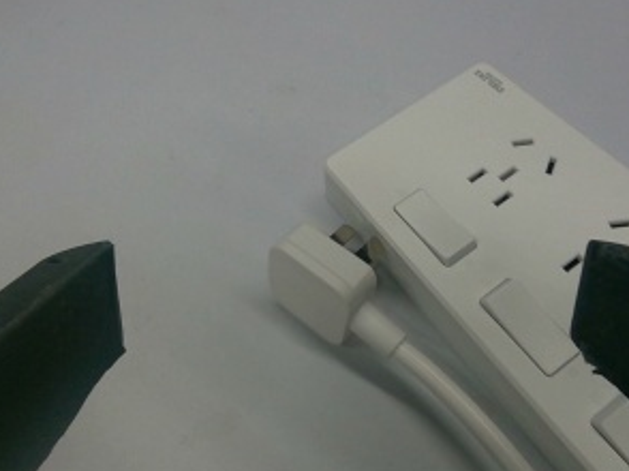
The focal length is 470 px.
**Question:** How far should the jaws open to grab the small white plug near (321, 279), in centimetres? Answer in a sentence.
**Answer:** A gripper closing on the small white plug near (321, 279) needs an opening of about 3.4 cm.

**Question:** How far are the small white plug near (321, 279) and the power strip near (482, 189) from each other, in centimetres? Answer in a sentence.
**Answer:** The real-world distance between the small white plug near (321, 279) and the power strip near (482, 189) is approximately 7.0 cm.

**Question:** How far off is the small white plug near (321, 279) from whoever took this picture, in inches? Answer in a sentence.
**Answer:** The depth of the small white plug near (321, 279) is 5.9 in.

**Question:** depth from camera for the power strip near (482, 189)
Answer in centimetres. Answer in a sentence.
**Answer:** The distance from the camera to the power strip near (482, 189) is 17.0 cm.

